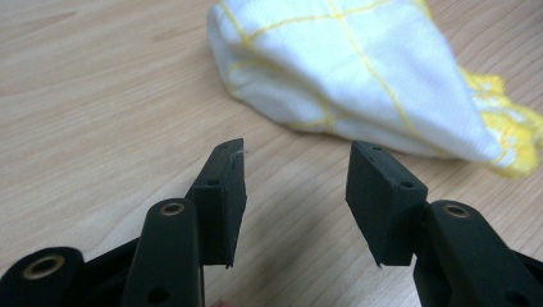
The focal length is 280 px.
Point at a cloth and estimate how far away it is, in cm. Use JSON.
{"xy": [357, 70], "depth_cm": 12.0}
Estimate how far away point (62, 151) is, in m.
0.136
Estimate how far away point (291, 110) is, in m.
0.136
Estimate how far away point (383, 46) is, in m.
0.122
